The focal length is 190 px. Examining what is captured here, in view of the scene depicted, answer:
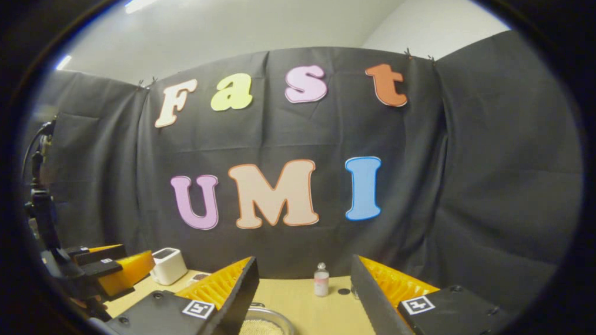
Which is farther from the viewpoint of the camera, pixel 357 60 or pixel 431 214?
pixel 357 60

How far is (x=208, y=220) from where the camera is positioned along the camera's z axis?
79.7cm

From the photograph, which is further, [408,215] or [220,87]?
[220,87]

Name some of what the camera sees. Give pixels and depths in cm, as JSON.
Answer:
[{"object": "white toaster", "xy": [168, 264], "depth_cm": 64.5}, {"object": "small bottle", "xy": [321, 280], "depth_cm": 60.9}]

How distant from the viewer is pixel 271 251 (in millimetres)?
783

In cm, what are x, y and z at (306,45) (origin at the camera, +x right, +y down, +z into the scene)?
(8.3, -158.4, 172.2)

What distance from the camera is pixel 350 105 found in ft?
2.636

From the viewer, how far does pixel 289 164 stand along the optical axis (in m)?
0.798

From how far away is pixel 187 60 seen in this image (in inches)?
46.74

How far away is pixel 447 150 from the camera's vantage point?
72.3cm

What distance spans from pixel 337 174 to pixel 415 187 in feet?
1.252

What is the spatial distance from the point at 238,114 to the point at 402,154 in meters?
0.790

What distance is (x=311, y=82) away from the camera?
0.836m

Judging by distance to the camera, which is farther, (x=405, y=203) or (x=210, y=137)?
(x=210, y=137)

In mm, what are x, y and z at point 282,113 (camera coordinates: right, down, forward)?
(-71, -281, 823)

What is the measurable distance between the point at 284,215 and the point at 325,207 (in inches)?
7.09

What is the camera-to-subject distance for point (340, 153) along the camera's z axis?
792mm

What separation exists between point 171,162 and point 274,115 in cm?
60.3
